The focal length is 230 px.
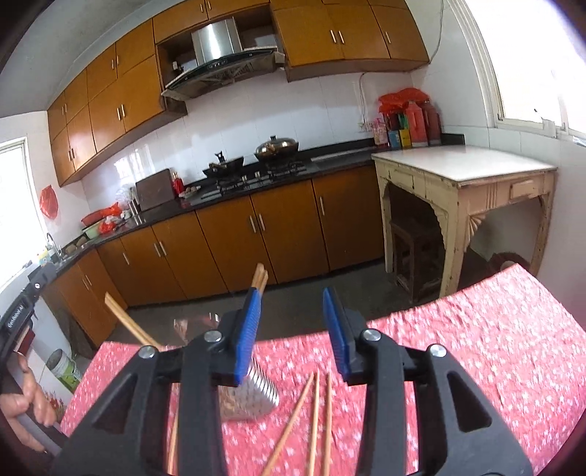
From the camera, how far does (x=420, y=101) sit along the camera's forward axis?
1292mm

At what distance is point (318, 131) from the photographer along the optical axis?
1.674 metres

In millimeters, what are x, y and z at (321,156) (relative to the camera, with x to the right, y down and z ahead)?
(233, -657, 1714)

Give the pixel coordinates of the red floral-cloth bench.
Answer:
[476, 348]

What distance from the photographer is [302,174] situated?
4.189 feet

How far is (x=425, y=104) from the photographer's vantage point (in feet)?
4.169

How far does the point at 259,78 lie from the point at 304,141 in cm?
67.6

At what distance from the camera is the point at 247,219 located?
1370mm

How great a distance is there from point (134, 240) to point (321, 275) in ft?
4.696

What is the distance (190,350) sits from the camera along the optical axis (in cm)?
6.7

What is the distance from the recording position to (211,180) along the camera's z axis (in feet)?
5.848

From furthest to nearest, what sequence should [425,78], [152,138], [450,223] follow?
[152,138] → [425,78] → [450,223]

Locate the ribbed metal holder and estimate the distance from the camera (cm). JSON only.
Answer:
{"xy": [253, 399], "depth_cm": 25.1}

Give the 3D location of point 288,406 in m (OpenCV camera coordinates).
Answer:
(-0.006, 0.261, 0.280)

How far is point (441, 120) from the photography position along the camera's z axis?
131.7 cm

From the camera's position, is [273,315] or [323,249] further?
[323,249]

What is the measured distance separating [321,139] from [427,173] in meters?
1.224

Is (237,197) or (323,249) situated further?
(323,249)

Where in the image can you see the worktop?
(476, 366)

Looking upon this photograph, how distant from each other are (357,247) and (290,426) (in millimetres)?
1335
